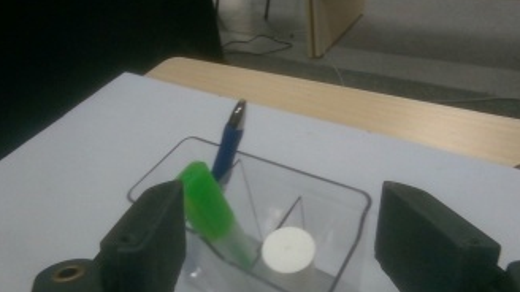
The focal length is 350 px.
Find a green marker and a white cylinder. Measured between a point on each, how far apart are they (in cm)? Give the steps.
Green marker: pixel (208, 205), depth ~ 18.1 cm
White cylinder: pixel (289, 249), depth ~ 17.2 cm
Offset across the image ~ 4.7 cm
Depth offset = 18.1 - 17.2 = 0.9 cm
Straight-line distance = sqrt(offset across the image**2 + depth offset**2) = sqrt(4.7**2 + 0.9**2) = 4.8 cm
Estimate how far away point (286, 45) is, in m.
1.922
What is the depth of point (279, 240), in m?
0.176
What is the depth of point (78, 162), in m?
0.406
